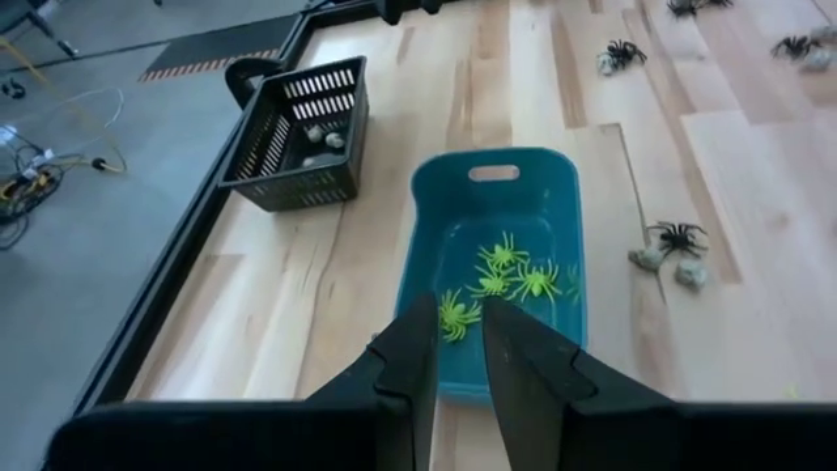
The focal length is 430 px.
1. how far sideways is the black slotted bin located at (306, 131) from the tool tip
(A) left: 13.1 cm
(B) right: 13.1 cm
A
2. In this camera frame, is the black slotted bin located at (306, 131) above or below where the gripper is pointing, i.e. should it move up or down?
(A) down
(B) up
B
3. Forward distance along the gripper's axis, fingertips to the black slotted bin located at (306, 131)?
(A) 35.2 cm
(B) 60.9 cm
A
